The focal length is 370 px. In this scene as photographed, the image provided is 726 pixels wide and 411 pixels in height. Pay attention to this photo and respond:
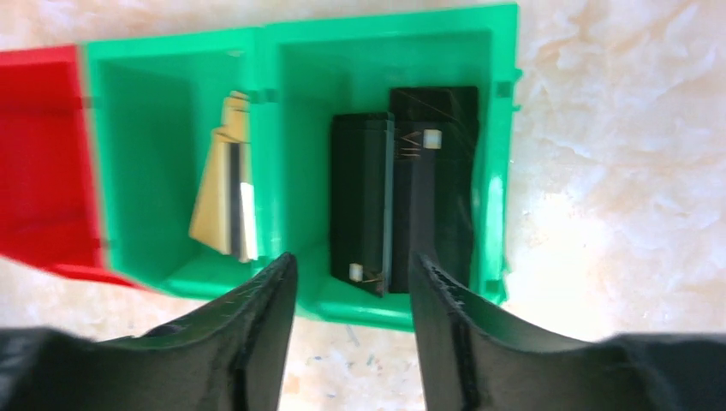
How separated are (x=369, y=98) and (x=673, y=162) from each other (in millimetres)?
181

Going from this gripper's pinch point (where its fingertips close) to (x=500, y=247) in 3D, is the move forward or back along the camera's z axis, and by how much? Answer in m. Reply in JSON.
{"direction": "forward", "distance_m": 0.020}

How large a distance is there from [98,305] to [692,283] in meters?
0.483

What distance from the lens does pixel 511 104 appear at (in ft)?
0.517

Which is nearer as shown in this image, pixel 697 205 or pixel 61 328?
pixel 697 205

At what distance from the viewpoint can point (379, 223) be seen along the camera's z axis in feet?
0.743

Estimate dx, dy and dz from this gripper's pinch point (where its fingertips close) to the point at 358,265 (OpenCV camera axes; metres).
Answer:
(0.001, 0.017, 0.092)

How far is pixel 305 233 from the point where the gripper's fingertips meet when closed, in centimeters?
7.8

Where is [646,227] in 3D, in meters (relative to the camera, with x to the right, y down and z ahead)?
(0.168, 0.011, 0.217)

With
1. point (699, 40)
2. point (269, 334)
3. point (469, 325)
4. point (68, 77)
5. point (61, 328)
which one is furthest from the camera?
point (61, 328)

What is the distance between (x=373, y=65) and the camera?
0.209m

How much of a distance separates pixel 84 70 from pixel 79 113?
118mm

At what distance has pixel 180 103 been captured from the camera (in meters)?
0.277

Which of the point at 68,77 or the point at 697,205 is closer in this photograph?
the point at 697,205

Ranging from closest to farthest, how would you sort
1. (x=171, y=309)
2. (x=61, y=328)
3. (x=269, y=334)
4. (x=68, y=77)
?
(x=269, y=334), (x=68, y=77), (x=171, y=309), (x=61, y=328)

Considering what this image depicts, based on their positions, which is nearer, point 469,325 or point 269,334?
point 469,325

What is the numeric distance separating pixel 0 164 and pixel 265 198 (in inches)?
9.19

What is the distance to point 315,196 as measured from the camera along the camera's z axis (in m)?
0.230

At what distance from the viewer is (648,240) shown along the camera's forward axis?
218 mm

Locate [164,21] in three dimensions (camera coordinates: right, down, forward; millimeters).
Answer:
(-156, -146, 288)

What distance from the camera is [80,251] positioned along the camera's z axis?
1.053 ft

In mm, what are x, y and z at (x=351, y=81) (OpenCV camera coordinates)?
(-7, -79, 232)

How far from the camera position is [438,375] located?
95 millimetres

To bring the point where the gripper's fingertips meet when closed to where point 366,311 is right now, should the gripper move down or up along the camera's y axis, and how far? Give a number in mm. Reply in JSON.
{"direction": "down", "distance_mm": 43}

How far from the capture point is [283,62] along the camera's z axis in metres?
0.185

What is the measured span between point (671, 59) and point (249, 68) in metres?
0.228

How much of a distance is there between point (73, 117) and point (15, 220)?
9.3 cm
